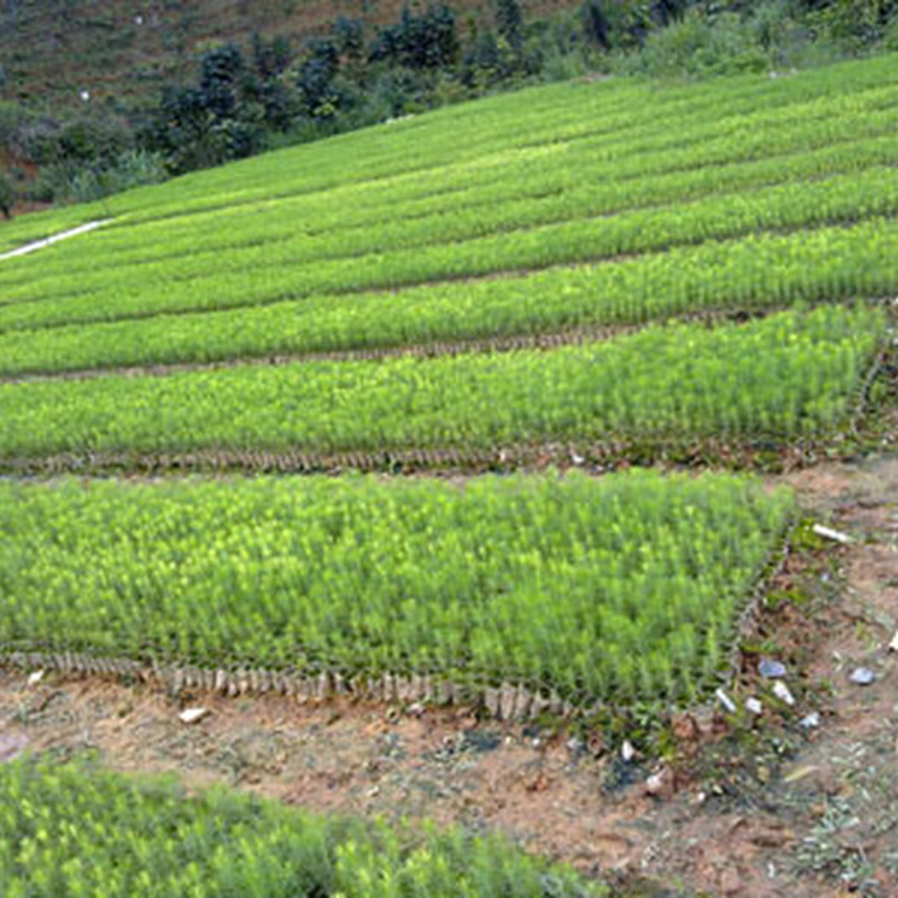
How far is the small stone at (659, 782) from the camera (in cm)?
443.4
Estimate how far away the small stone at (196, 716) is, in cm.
595.5
